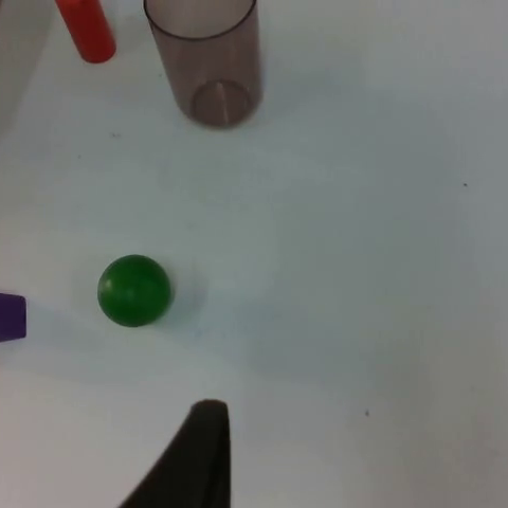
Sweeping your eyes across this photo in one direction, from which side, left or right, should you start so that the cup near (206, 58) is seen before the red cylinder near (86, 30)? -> right
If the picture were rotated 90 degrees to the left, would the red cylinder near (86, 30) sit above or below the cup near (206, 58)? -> below
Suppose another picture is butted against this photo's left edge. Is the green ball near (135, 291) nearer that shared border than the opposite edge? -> yes
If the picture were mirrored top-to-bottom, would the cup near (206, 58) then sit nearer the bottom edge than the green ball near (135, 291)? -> yes
